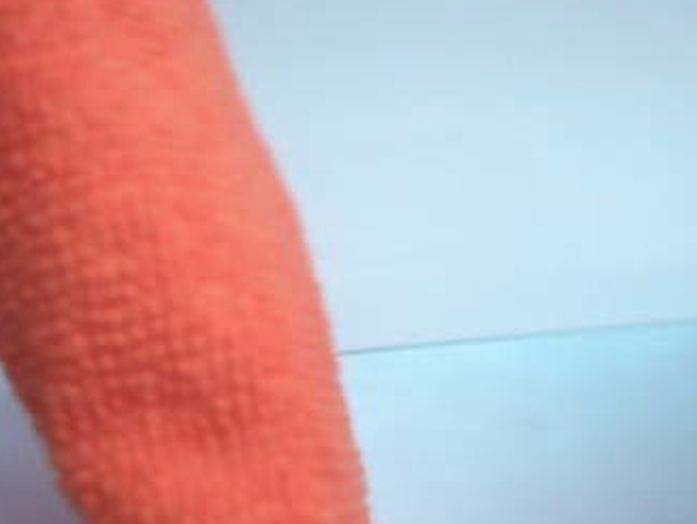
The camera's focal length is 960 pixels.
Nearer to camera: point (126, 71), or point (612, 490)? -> Point (126, 71).
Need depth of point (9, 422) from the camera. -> Roughly 24.7 cm.
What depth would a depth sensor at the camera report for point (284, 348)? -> Roughly 10.2 cm.
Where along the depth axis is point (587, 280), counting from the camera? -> Roughly 32.5 cm.
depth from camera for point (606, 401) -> Roughly 28.1 cm.
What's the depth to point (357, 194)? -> Roughly 30.9 cm.
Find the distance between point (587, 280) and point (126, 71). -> Roughly 24.7 cm.
